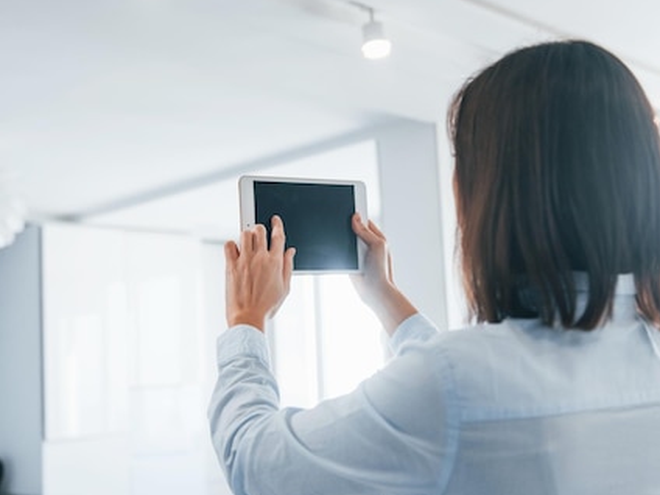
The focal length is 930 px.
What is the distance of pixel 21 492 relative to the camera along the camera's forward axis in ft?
17.0

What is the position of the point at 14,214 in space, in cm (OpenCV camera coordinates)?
(-124, -13, 369)

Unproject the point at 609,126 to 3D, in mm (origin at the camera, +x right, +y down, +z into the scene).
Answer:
(257, -111, 852)

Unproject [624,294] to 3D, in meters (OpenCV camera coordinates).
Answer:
(0.27, 0.04, 0.86)

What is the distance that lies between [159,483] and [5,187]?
253 centimetres

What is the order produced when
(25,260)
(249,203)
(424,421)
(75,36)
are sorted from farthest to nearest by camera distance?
(25,260) → (75,36) → (249,203) → (424,421)

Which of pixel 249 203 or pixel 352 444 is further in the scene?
pixel 249 203

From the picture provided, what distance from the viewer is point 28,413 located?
5.21 m

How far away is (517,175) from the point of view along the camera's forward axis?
2.72 ft

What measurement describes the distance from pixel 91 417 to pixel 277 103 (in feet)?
8.06

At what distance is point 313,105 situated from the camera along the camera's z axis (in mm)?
3731

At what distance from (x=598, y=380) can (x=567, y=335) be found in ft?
0.16

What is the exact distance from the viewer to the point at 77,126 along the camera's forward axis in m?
3.91

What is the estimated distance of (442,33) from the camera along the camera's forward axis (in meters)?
2.89

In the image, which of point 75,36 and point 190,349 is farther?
point 190,349

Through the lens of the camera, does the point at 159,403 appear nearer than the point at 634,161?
No

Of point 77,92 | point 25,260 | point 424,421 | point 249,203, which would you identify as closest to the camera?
point 424,421

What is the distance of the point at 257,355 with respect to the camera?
91cm

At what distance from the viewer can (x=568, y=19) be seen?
2.93 m

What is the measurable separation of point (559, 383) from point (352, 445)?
0.18 meters

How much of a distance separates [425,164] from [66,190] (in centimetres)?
222

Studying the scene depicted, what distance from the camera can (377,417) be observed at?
2.49ft

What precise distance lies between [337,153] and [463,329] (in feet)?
12.0
